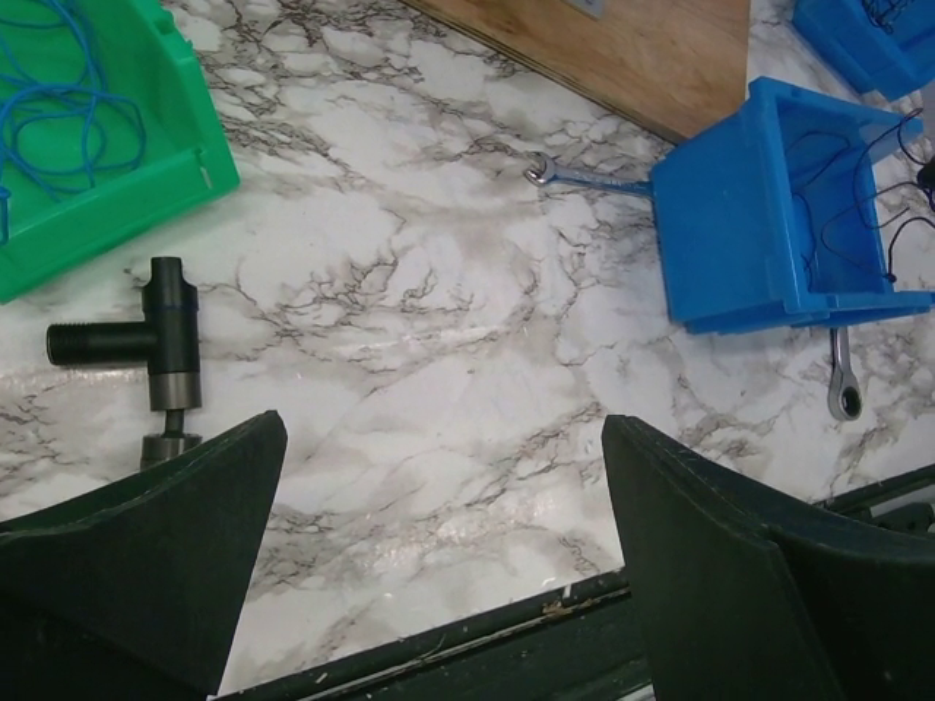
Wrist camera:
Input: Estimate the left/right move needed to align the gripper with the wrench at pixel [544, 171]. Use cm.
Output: 5.9 centimeters to the right, more or less.
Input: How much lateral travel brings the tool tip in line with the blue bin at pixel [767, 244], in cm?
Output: Close to 19.7 centimeters to the right.
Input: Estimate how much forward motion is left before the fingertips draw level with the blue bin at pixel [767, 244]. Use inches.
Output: Still 8.2 inches.
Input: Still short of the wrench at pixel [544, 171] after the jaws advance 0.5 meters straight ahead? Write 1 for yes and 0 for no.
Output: 0
